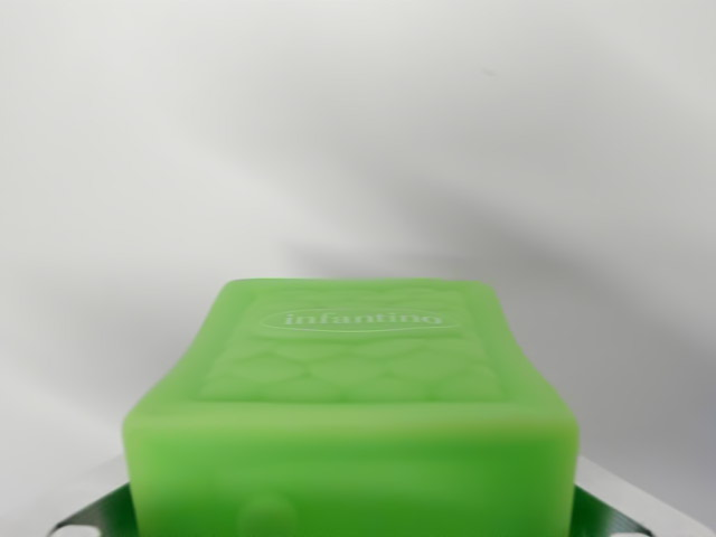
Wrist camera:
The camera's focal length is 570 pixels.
Between the spot at pixel 640,435 and the spot at pixel 364,440, the greater distance from the camera belongs to the spot at pixel 640,435.
Looking through the camera, the spot at pixel 487,191 is about 15.4 centimetres away.
In camera coordinates, the spot at pixel 605,431 has a depth of 17.7 centimetres.
